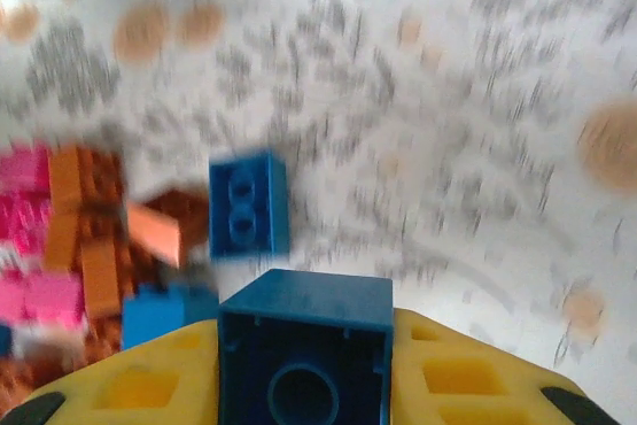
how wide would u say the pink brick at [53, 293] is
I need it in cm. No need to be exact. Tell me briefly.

2 cm or so.

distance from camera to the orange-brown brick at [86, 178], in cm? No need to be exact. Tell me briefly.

Roughly 23 cm from the viewpoint.

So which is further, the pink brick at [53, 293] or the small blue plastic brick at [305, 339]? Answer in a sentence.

The pink brick sits farther back.

